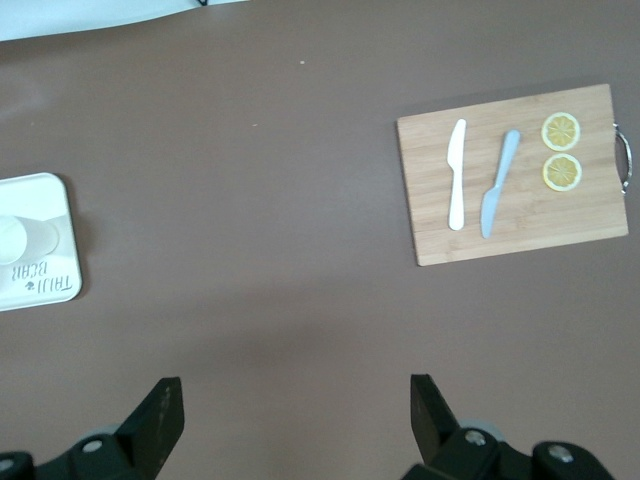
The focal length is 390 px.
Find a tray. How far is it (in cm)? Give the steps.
Position in the image: (60, 210)
Endpoints: (23, 176), (42, 304)
Span in the image = √((42 - 23)² + (304 - 176)²) = 129 px
Actual span ≈ 22.1 cm
Distance = focal length · actual span / span in the image = 390 · 22.1 / 129 = 66.8 cm
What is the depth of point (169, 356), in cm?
65.8
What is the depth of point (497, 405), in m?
0.634
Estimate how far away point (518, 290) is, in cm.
62.5
